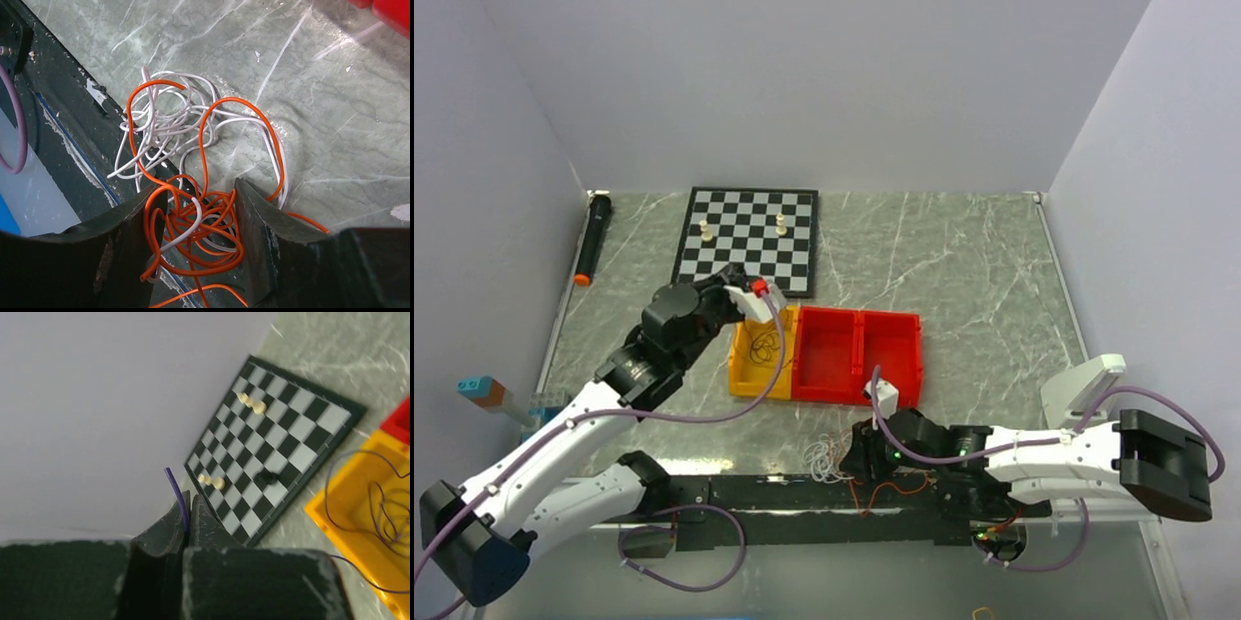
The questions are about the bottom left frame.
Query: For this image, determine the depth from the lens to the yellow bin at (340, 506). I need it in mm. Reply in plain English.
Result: The yellow bin at (340, 506) is at a depth of 314 millimetres.
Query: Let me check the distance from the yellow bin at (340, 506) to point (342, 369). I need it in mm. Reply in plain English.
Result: Going straight from the yellow bin at (340, 506) to point (342, 369) covers 225 millimetres.
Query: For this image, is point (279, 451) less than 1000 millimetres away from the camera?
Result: yes
